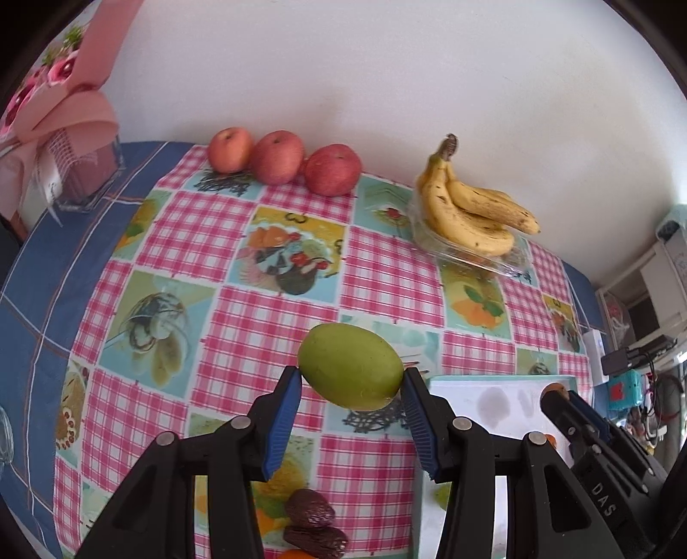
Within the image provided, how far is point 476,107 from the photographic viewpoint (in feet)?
0.89

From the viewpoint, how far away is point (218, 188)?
30.5 cm

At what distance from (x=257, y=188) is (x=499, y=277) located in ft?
1.28

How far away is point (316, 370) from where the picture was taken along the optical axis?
0.361 ft

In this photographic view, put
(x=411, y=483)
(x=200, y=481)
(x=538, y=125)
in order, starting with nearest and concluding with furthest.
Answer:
(x=200, y=481)
(x=411, y=483)
(x=538, y=125)

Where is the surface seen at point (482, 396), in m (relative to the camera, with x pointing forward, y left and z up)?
(0.268, -0.159, -0.111)

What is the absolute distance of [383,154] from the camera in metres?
0.37

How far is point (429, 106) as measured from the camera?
0.940 ft

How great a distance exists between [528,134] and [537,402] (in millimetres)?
408

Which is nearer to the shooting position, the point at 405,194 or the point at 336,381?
the point at 336,381

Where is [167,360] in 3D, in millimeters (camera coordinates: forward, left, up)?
(204, 172, -55)

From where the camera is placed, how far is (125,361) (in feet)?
0.61

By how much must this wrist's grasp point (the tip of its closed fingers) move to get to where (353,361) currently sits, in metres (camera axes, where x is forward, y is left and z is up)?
(-0.023, -0.003, 0.010)

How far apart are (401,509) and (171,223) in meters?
0.41

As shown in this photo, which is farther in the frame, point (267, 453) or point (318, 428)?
point (318, 428)

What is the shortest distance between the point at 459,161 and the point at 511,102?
0.14 metres

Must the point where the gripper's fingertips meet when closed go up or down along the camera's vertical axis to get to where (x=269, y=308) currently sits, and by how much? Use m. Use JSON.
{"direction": "up", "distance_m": 0.029}

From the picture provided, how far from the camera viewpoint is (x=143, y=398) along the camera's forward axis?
180mm

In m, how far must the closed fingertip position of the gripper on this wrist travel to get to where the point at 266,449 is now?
0.07

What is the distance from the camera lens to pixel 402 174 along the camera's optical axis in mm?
395

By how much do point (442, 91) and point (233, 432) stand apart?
0.42 m

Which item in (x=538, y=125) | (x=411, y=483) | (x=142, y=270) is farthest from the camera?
(x=538, y=125)

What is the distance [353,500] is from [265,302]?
0.21 metres

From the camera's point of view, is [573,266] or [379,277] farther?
[573,266]

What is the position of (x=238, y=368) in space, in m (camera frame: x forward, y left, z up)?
(0.223, 0.100, -0.060)

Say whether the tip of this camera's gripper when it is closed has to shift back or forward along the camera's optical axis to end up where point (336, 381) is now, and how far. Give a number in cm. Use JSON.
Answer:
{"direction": "back", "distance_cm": 2.3}

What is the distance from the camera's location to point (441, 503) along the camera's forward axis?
0.601 ft
